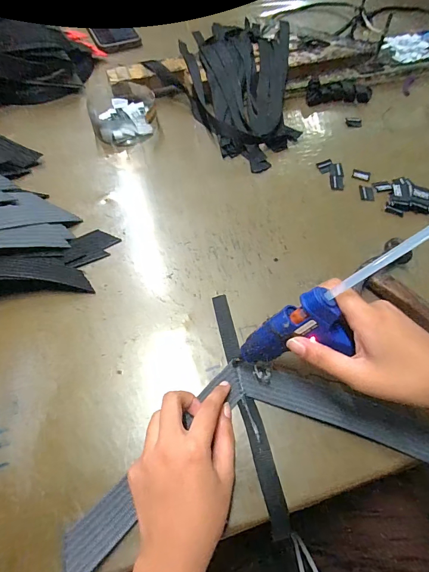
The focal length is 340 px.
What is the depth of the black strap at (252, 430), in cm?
32.9
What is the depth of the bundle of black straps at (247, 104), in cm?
52.8
